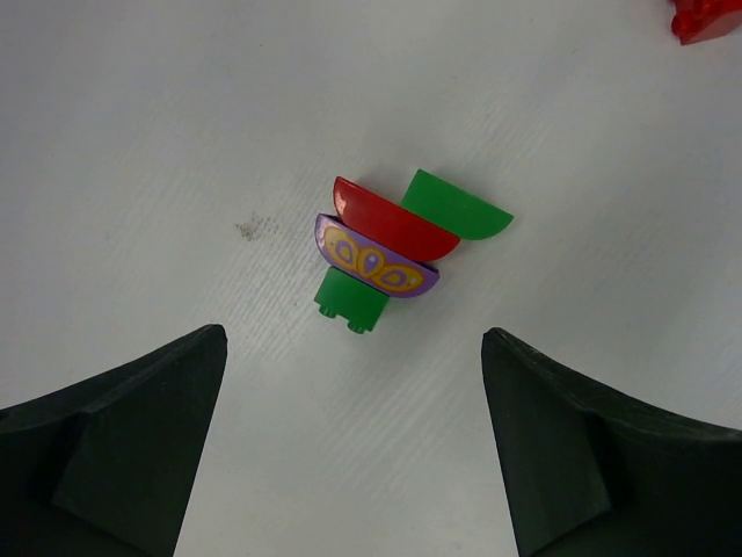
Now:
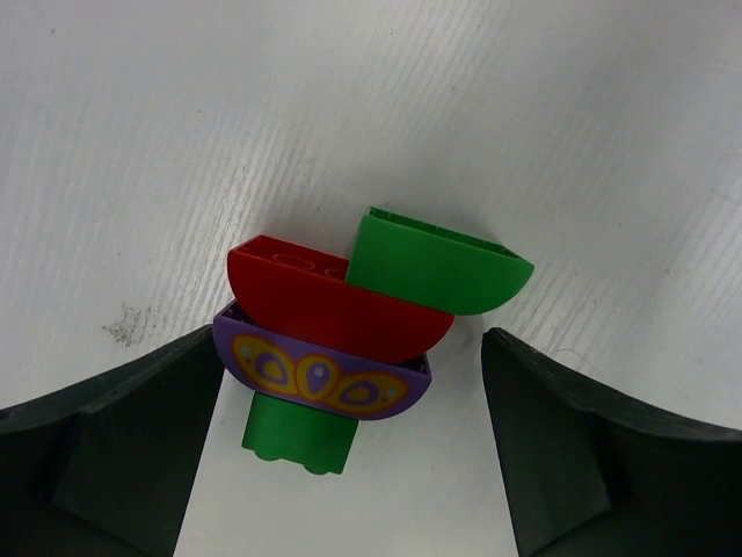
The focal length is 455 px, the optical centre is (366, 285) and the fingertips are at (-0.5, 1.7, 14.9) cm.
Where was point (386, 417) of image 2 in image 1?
[408, 297]
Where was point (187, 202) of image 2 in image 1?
[310, 155]
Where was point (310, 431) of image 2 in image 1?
[357, 297]
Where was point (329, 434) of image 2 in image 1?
[369, 302]
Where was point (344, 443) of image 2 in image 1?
[377, 310]
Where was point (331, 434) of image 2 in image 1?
[370, 302]
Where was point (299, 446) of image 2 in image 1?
[349, 306]
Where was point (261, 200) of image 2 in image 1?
[356, 162]
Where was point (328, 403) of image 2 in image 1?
[373, 280]
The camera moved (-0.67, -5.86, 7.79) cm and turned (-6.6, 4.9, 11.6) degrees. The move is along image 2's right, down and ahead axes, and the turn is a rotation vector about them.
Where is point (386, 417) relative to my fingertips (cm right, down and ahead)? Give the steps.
In image 1: (408, 297)
Lens distortion: small
Corrected for the turn = (408, 297) rotated by (6.6, -4.9, -11.6) degrees = (366, 240)
Shift in y = 240 − 417 = -177 px
Pixels from centre = 240 − 285 = -45 px
Depth = (focal length × move down − pixels from centre × move ahead) ÷ shift = (455 × (-5.86) − (-45) × 7.79) ÷ (-177) = (-2666.3 − (-350.55)) ÷ (-177) = -2315.75 ÷ (-177) = 13.1 cm
Right of the camera = (x − centre x) × depth ÷ focal length = (386 − 366) × 13.1 ÷ 455 = 0.6 cm
Down from the camera = (y − centre y) × depth ÷ focal length = (417 − 285) × 13.1 ÷ 455 = 3.8 cm
Offset = (right, down, depth) − fingertips = (0.6, 3.8, 13.1) − (-0.5, 1.7, 14.9) = (1.1, 2.1, -1.8) cm
If I closed now, would that point be between the fingertips? maybe
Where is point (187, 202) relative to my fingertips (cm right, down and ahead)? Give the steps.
In image 1: (310, 155)
Lens distortion: small
Corrected for the turn = (310, 155) rotated by (6.6, -4.9, -11.6) degrees = (235, 113)
Shift in y = 113 − 202 = -89 px
Pixels from centre = 113 − 285 = -172 px
Depth = (focal length × move down − pixels from centre × move ahead) ÷ shift = (455 × (-5.86) − (-172) × 7.79) ÷ (-89) = (-2666.3 − (-1339.88)) ÷ (-89) = -1326.42 ÷ (-89) = 14.9 cm
Right of the camera = (x − centre x) × depth ÷ focal length = (187 − 366) × 14.9 ÷ 455 = -5.9 cm
Down from the camera = (y − centre y) × depth ÷ focal length = (202 − 285) × 14.9 ÷ 455 = -2.7 cm
Offset = (right, down, depth) − fingertips = (-5.9, -2.7, 14.9) − (-0.5, 1.7, 14.9) = (-5.4, -4.4, 0.0) cm
If I closed now, would that point be between the fingertips? no
